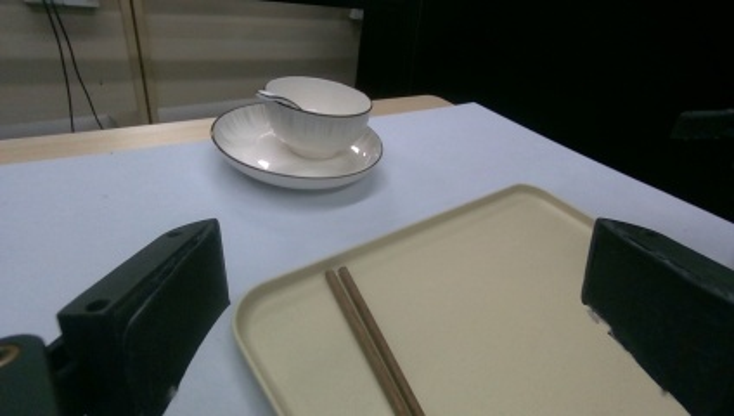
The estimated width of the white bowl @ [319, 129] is 9.9 centimeters.
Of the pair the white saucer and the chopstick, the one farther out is the white saucer.
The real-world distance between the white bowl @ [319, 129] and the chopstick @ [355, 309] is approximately 18.3 centimeters.
